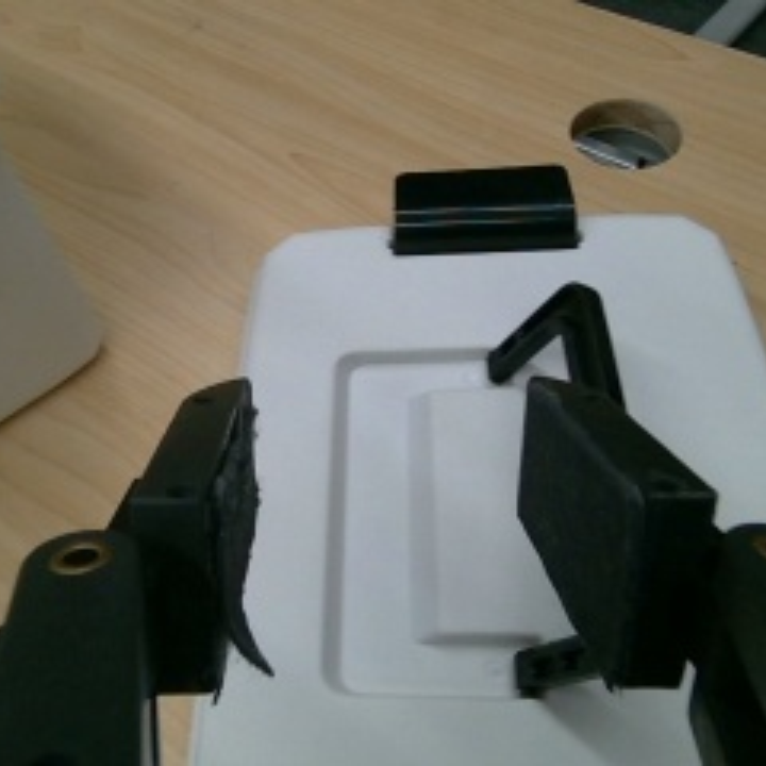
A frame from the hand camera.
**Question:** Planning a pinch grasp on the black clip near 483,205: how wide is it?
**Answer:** Approximately 3.1 centimeters.

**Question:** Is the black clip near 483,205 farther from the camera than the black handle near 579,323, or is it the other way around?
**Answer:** My answer is the black clip.

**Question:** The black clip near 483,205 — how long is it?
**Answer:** It measures roughly 6.4 centimeters.

